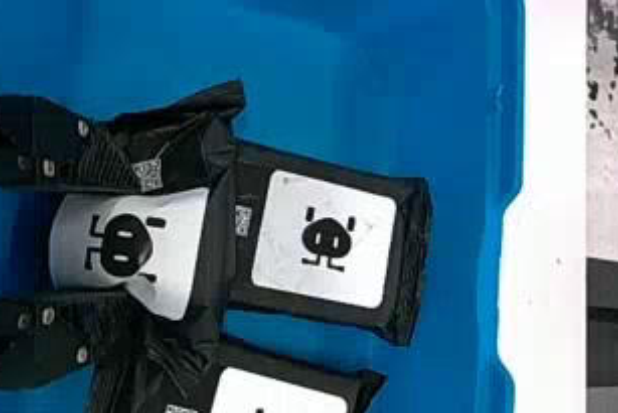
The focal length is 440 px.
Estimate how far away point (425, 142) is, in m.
0.237
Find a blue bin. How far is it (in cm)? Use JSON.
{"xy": [385, 77], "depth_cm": 26.0}
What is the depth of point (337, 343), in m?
0.237
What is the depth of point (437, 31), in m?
0.236
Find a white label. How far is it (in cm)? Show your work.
Position in the image: (329, 222)
Opposite edges: (314, 297), (336, 186)
Apparent size = sqrt((336 - 314)^2 + (297 - 186)^2) = 113 px
Actual size ≈ 5.6 cm
Distance from the camera = focal length * actual size / apparent size = 440 * 5.6 / 113 = 21.8 cm
